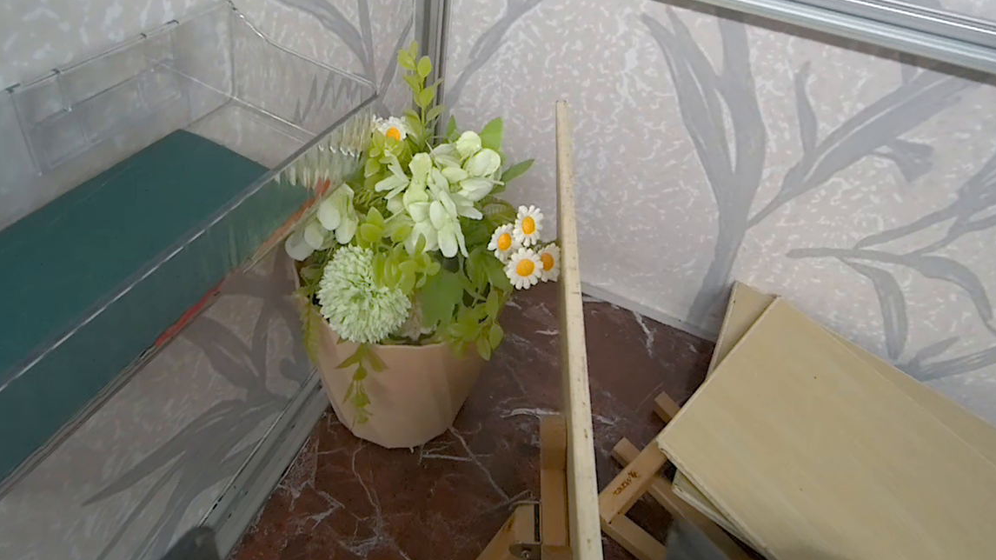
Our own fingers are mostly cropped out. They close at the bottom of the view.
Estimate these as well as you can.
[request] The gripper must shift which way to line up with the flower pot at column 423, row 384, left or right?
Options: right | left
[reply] left
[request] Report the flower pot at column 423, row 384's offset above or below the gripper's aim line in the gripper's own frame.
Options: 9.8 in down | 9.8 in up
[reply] 9.8 in down
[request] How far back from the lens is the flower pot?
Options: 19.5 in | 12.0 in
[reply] 19.5 in
